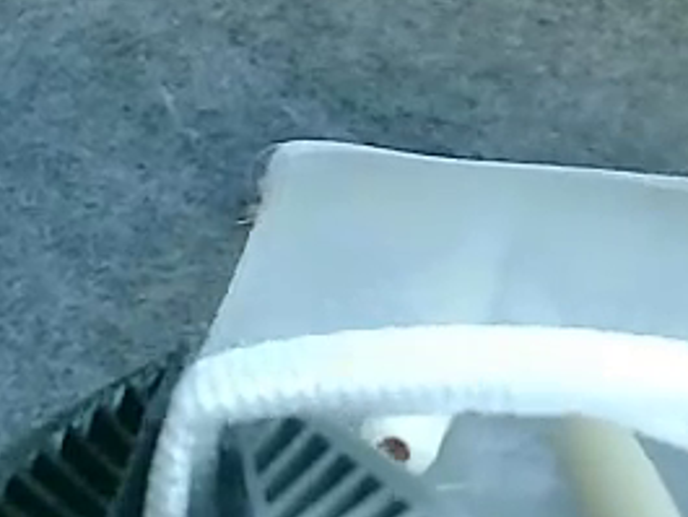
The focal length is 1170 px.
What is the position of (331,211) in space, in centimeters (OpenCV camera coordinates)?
(-0.3, -1.2, 29.4)

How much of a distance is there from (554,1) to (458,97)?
4.2 centimetres

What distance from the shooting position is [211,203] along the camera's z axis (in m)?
0.297

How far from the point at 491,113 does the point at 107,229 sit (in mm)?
106

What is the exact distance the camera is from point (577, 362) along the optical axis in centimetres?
12.1

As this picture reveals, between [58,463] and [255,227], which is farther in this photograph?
[255,227]

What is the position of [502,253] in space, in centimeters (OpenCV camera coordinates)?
(3.8, -0.1, 28.7)

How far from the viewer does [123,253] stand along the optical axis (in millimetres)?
289

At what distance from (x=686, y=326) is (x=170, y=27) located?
15.2 centimetres

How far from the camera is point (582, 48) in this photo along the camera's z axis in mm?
326

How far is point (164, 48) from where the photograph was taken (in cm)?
31.3

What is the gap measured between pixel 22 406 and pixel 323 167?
0.097m

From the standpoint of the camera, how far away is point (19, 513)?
4.26 inches

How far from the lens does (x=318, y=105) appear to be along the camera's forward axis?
1.021 feet

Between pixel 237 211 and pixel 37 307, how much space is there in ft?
0.183

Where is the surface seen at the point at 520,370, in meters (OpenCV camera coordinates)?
(0.018, 0.011, 0.121)

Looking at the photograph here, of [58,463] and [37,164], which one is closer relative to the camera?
[58,463]

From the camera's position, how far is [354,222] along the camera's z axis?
0.291m

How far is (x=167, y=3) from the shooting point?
0.319 metres

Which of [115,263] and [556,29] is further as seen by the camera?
[556,29]

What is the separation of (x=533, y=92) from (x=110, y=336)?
0.130 metres

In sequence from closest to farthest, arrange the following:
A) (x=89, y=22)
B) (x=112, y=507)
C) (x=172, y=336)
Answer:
(x=112, y=507) → (x=172, y=336) → (x=89, y=22)

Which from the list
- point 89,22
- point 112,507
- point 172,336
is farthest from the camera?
point 89,22
